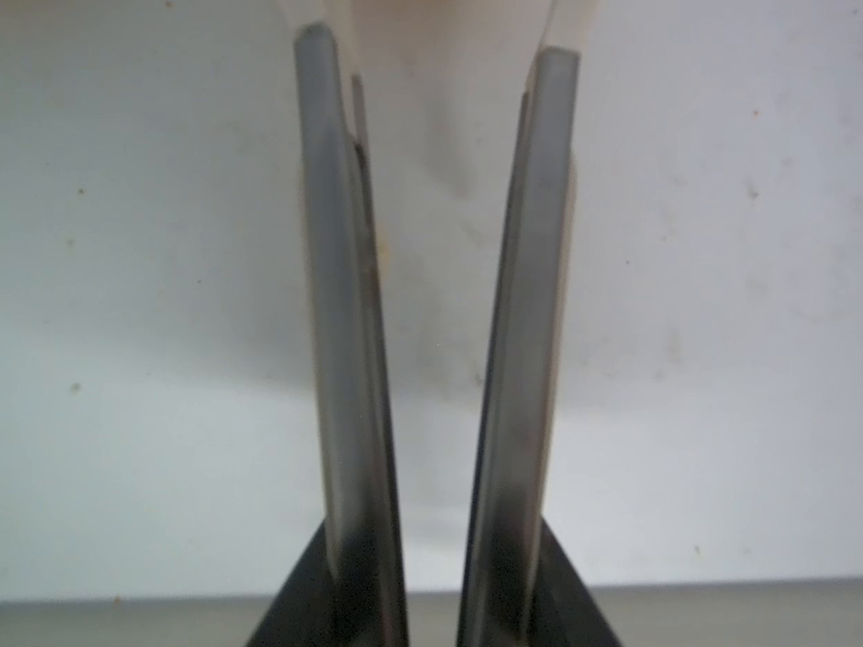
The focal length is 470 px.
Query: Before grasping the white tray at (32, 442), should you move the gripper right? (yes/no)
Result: No.
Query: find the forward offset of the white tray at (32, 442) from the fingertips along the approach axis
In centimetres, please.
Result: 3.4 centimetres.
